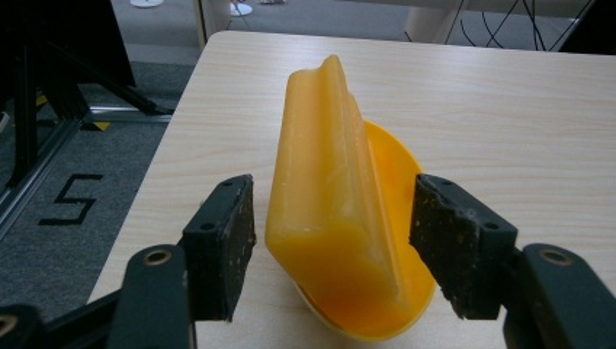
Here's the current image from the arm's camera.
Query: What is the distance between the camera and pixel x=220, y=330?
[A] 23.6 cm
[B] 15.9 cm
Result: B
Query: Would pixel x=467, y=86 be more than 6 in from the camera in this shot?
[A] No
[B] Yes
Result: B
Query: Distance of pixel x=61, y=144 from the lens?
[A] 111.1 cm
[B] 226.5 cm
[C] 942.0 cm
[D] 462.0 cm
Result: A
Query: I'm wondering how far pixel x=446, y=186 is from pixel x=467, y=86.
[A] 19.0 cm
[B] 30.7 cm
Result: B
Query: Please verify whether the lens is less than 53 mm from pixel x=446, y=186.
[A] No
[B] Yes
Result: A
